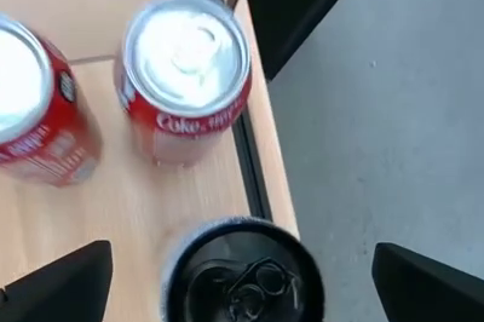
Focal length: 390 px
For pointing straight at the black-lidded can located at (242, 298), is the needed shift up or down in the camera frame? Use a full sentence. To be aimed dead at the black-lidded can located at (242, 298), I should move in my camera view down.
